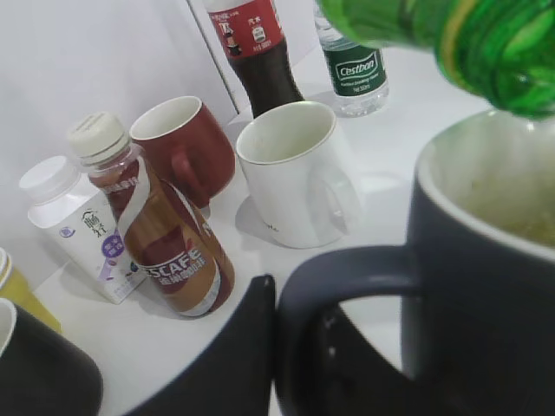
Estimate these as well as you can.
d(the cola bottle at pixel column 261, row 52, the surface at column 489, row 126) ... 32.1 centimeters
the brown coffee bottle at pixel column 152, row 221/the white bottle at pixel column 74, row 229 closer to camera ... The brown coffee bottle
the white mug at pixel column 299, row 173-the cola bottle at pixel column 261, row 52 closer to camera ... The white mug
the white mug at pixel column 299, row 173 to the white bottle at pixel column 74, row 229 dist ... 17.6 centimeters
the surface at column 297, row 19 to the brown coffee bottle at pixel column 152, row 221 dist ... 46.4 centimeters
